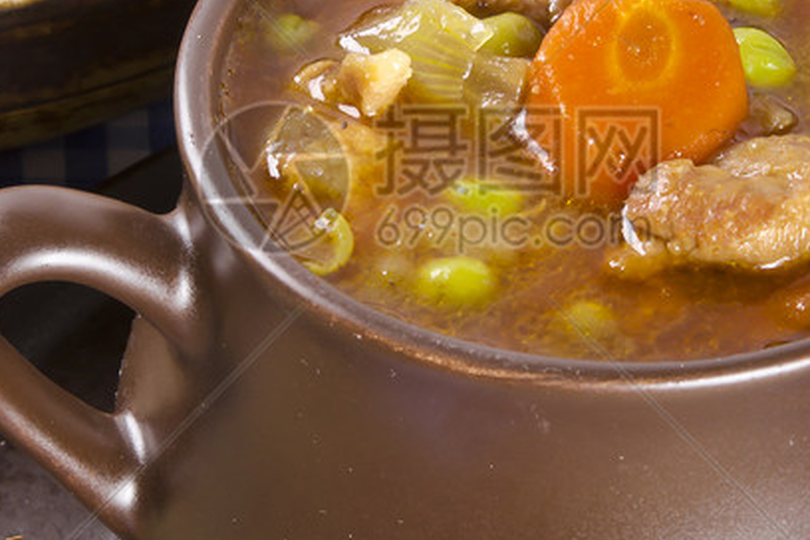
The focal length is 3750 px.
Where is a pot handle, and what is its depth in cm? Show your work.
Position in the image: (78, 261)
Edges: (32, 185), (106, 527)
Apparent span = √((106 - 32)² + (527 - 185)²) = 350 px
Real span ≈ 4.1 cm
Depth = focal length · real span / apparent span = 3750 · 4.1 / 350 = 43.9 cm
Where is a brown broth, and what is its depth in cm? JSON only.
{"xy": [558, 237], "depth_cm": 44.3}
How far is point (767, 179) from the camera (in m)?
0.433
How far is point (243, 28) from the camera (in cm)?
46.3
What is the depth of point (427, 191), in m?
0.447
